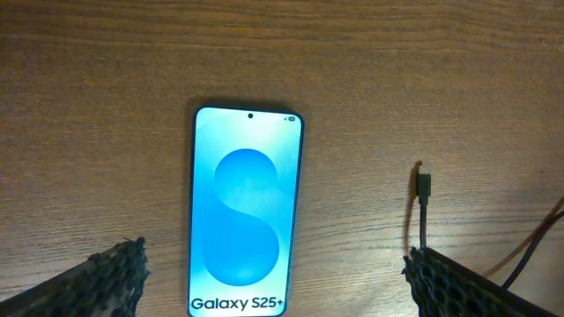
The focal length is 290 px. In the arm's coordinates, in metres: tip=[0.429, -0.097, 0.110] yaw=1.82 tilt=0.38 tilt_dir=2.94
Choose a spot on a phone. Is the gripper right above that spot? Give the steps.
Phone: pixel (247, 211)
Spot straight below the gripper: (255, 187)
Gap right in the image ≈ -0.005 m
Gap up in the image ≈ -0.017 m
Image right, in the arm's axes = (cos(yaw), sin(yaw)) = (cos(1.82), sin(1.82)) = (-0.247, 0.969)
Image up, in the arm's axes = (-sin(yaw), cos(yaw)) = (-0.969, -0.247)
Move = gap right × image right + gap up × image up = -0.005 × (-0.247, 0.969) + (-0.017) × (-0.969, -0.247) = (0.018, -0.001) m
Goal = tip + move = (0.429, -0.097) + (0.018, -0.001) = (0.447, -0.098) m
Length of the move = √(0.018² + (-0.001)²) = 0.018 m
Lined up (within 0.02 m)? 0.018 < 0.02, so yes
